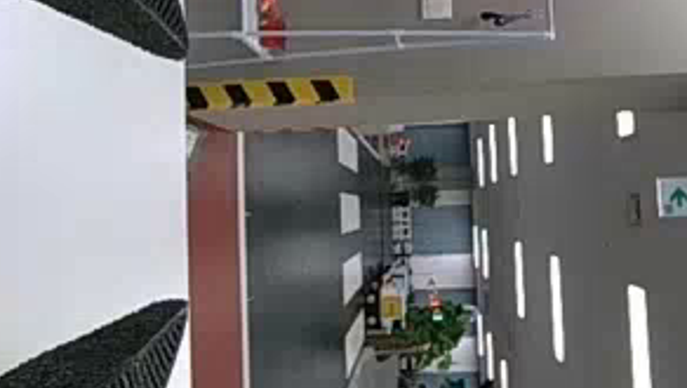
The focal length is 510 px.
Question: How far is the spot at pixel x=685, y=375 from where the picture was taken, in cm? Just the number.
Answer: 309.6

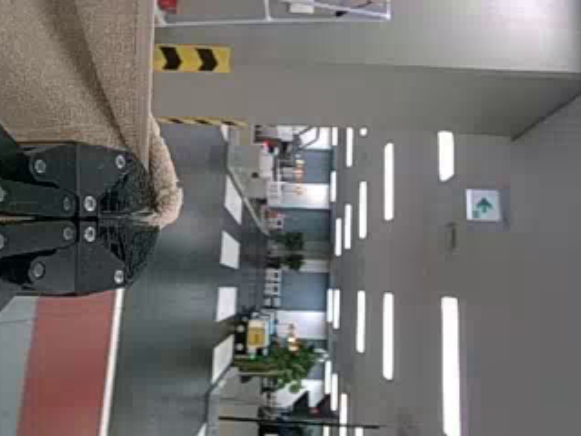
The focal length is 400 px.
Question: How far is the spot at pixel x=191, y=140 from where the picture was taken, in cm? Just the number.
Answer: 444.8

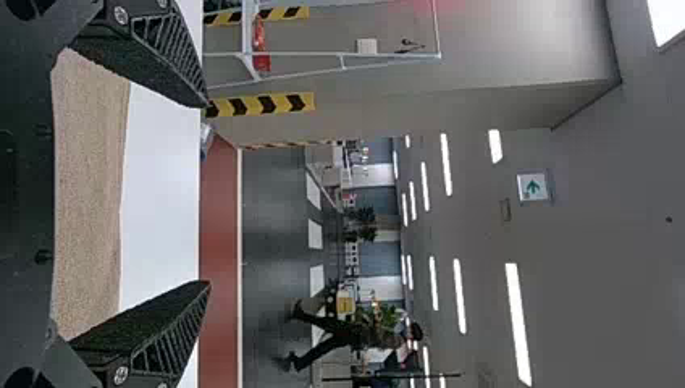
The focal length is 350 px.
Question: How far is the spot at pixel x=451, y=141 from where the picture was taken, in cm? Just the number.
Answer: 622.9

